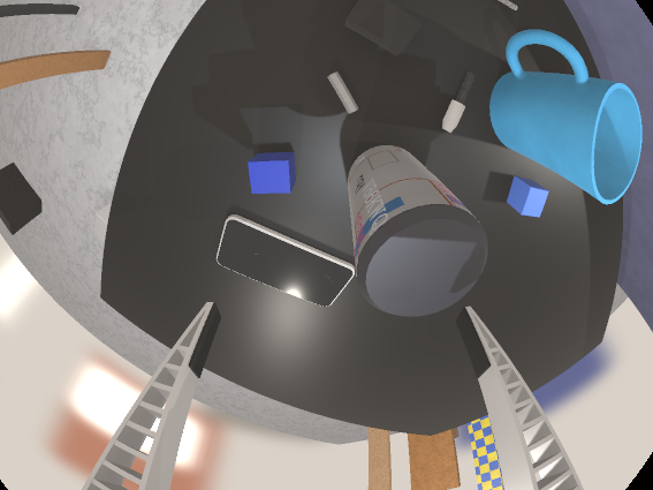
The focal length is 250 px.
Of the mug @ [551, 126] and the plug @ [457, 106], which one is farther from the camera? I'd go with the plug.
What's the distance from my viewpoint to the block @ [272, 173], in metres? Close to 0.177 metres.
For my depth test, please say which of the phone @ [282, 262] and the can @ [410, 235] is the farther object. The phone is more distant.
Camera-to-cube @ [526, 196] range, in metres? 0.174 metres from the camera.
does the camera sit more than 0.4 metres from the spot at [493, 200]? no
